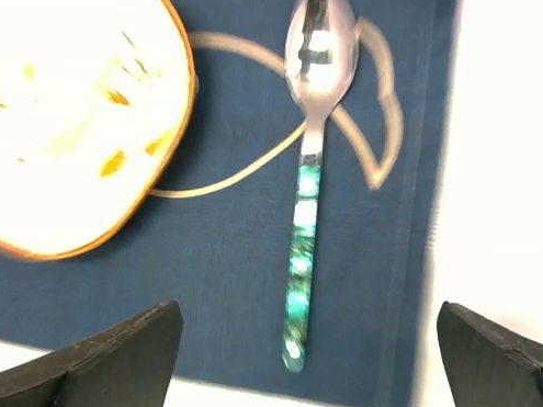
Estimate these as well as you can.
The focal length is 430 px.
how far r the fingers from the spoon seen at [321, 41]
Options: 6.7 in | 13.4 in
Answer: 6.7 in
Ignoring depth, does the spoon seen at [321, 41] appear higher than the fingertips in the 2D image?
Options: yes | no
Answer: yes
